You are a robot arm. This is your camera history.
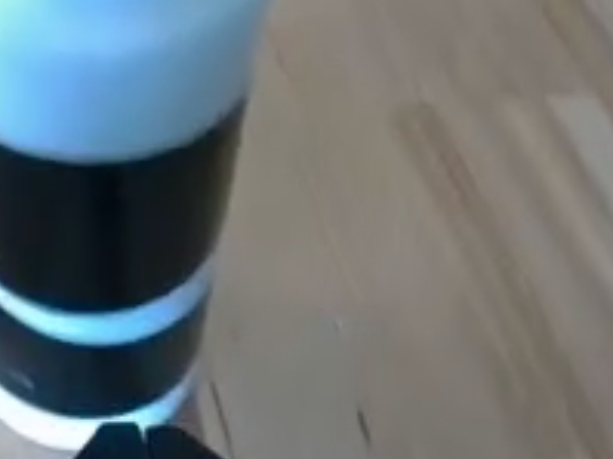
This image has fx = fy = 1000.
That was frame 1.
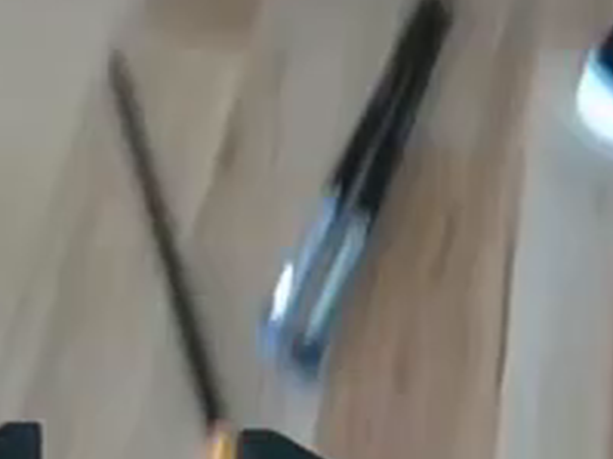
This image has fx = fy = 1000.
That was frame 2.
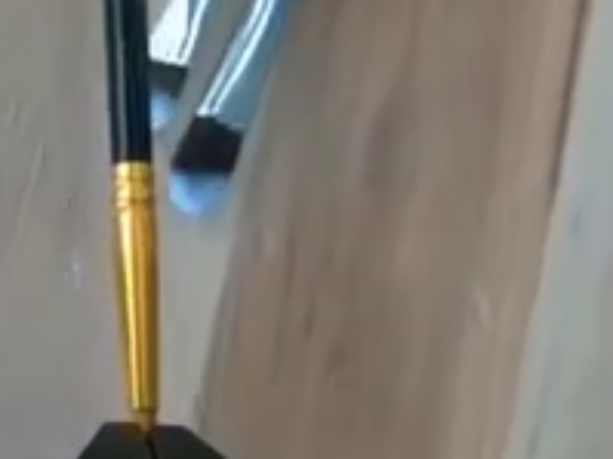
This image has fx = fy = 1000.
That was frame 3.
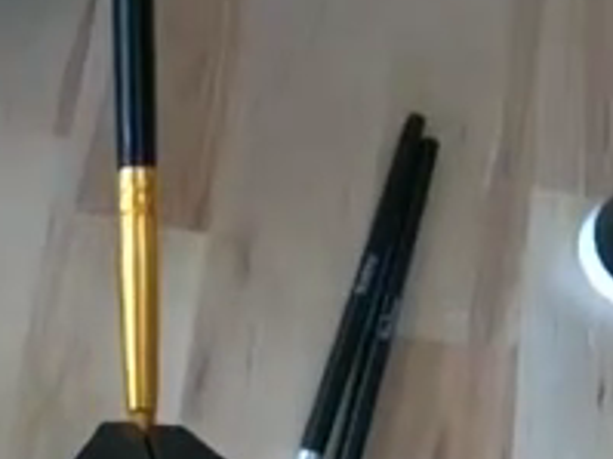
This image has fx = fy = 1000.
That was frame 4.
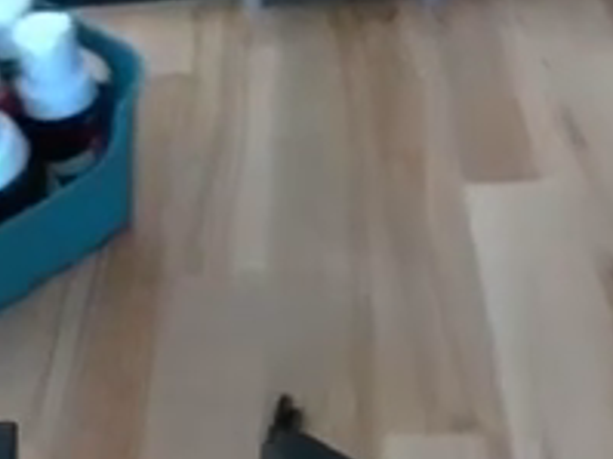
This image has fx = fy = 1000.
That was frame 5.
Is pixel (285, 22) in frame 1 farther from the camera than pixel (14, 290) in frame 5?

nope

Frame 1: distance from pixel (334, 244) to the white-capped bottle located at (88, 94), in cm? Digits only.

9.1

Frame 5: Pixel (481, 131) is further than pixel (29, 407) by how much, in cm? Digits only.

13.3

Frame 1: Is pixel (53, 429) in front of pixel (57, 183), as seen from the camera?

nope

